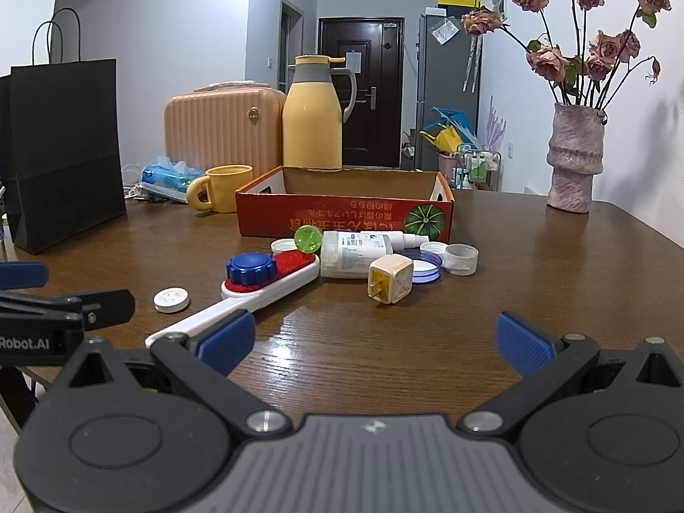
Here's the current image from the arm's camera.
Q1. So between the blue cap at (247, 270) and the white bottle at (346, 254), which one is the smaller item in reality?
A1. The blue cap.

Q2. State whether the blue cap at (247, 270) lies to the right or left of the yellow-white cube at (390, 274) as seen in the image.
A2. Left.

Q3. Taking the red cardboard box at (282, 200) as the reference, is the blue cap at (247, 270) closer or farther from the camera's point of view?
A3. Closer.

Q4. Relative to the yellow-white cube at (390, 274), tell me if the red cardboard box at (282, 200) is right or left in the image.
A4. Left.

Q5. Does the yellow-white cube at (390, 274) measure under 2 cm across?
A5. No.

